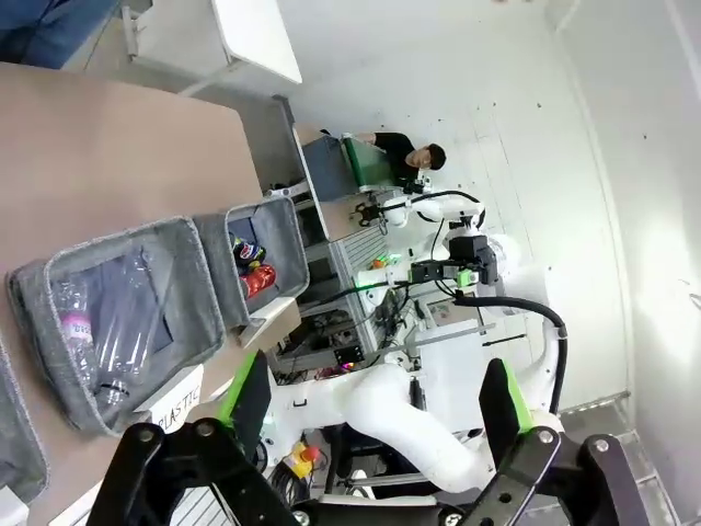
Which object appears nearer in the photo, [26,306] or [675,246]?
[26,306]

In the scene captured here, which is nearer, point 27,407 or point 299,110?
point 27,407

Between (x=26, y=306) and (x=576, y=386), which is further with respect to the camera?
(x=576, y=386)

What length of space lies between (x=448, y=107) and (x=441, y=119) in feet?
0.40

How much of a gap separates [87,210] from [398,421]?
0.67m

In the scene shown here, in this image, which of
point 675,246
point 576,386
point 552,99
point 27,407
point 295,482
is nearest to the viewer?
point 27,407

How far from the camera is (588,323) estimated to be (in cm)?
302.0

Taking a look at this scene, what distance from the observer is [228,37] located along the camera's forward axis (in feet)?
3.48

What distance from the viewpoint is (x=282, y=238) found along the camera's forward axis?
0.93 metres

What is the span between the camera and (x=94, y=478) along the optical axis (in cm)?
39.5

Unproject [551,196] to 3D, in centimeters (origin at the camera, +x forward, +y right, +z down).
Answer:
(296.7, 166.5, -59.7)

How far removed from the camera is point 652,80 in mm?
1605

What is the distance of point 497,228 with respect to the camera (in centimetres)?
316.7

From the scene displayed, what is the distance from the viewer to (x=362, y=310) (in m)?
1.94

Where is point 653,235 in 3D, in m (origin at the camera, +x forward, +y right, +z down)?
(2.110, 2.030, -0.226)

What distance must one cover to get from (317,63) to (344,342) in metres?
2.49

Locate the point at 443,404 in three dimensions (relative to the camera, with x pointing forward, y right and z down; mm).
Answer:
(1958, 485, 710)

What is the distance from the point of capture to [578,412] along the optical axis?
123.94 inches

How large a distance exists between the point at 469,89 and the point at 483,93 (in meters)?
0.13

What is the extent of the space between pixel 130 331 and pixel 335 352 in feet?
5.40

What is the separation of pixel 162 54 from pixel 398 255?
6.288 feet

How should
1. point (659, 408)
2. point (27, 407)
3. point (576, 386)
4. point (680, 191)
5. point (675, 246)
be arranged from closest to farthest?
point (27, 407), point (680, 191), point (675, 246), point (659, 408), point (576, 386)

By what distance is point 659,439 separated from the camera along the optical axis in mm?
2156
